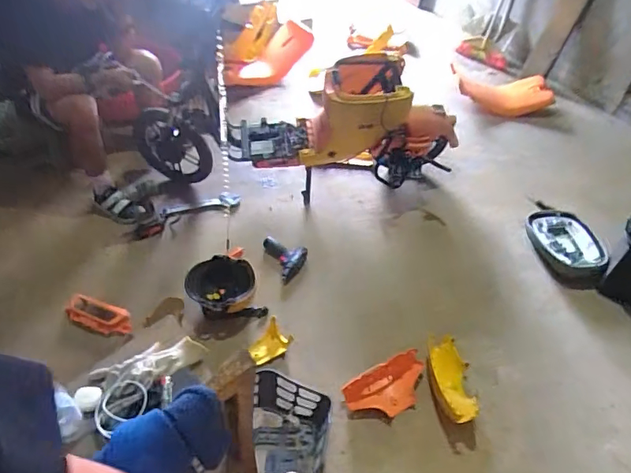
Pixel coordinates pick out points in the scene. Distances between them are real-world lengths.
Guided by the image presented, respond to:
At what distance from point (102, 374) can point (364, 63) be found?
1507 millimetres

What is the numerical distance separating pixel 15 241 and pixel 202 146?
0.927 m

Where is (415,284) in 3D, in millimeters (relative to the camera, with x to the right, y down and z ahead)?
(383, 182, 1740)

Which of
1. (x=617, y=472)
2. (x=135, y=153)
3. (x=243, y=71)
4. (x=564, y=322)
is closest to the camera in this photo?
(x=617, y=472)

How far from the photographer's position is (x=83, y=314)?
1680 mm

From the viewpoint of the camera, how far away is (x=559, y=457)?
1.431m

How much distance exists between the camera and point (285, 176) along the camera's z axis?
2147mm

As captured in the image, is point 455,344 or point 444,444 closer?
point 444,444

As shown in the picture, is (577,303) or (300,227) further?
(300,227)

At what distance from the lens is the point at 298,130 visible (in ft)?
6.704

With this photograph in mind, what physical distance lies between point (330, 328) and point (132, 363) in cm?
78.2

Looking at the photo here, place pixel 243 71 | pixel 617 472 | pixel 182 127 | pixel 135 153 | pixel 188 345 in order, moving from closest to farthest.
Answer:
pixel 188 345
pixel 617 472
pixel 182 127
pixel 135 153
pixel 243 71

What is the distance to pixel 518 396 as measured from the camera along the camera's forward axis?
153.9 cm

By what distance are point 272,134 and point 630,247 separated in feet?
5.039

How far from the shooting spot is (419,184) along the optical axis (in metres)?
2.118

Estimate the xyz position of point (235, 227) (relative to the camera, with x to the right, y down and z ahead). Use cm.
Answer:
(-38.4, -4.4, 222.4)

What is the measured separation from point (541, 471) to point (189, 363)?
1.135 m

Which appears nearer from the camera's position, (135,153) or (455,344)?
(455,344)

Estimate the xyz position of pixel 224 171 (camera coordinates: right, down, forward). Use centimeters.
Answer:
(-41.7, -29.9, 212.6)

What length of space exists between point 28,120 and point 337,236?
1.550 m

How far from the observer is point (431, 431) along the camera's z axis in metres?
1.462

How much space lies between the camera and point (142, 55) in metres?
2.135

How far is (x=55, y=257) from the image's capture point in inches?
80.71
